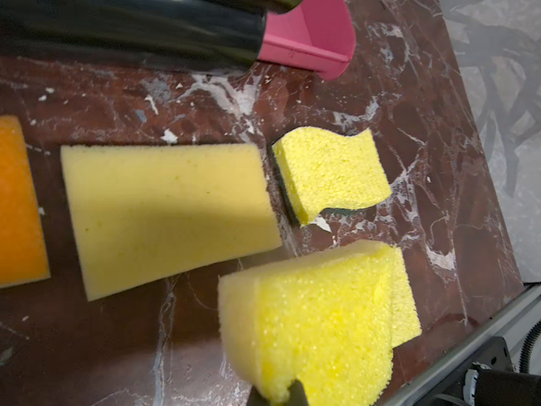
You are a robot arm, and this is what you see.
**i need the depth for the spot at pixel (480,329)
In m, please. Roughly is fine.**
0.36 meters

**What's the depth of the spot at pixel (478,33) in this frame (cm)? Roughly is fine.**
58 centimeters

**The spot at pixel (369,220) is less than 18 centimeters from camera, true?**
no

